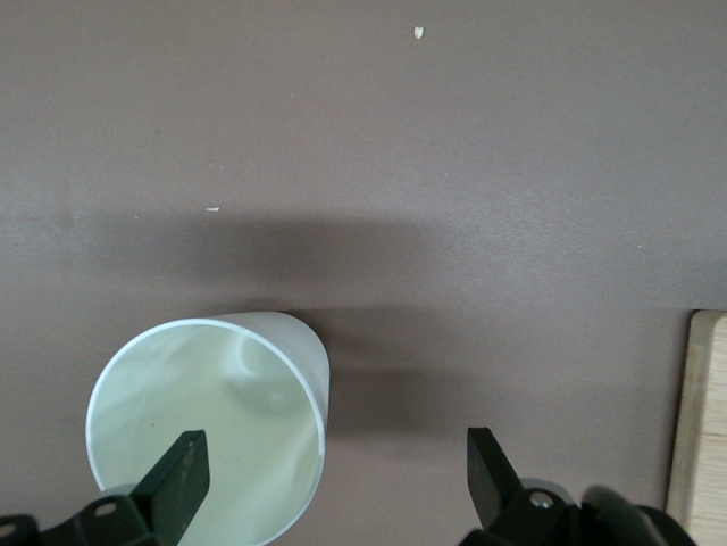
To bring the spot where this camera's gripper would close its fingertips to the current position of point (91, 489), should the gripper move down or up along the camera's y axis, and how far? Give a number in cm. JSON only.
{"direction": "down", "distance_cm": 5.1}

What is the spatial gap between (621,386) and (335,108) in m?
0.19

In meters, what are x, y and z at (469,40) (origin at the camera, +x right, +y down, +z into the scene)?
(0.047, -0.107, 0.200)

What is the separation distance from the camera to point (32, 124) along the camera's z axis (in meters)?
0.21

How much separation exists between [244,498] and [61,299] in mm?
142

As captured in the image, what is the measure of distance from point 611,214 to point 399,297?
0.345 feet

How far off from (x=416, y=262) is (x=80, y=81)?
18.6 cm

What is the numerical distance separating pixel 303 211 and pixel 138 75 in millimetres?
104

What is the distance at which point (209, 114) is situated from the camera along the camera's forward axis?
21.0cm

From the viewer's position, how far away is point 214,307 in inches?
8.49

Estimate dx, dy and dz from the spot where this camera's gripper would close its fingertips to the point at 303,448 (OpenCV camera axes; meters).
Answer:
(-0.015, 0.012, 0.018)

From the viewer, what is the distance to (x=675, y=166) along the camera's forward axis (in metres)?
0.20

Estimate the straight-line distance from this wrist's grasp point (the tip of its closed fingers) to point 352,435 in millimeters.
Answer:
55

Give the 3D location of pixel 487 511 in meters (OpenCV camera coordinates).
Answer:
(0.034, 0.066, 0.122)

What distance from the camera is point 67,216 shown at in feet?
0.71

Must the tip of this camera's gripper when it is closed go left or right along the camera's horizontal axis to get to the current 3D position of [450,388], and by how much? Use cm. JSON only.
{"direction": "right", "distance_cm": 5.1}

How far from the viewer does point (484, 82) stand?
7.91 inches

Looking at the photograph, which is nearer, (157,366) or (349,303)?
(157,366)

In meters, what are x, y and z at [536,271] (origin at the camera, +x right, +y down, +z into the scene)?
(0.080, -0.002, 0.205)

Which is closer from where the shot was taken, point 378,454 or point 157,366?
point 157,366

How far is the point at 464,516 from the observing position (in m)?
0.21

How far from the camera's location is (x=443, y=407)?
211 millimetres

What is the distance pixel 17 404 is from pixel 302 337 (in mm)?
166

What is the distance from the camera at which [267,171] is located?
210 millimetres
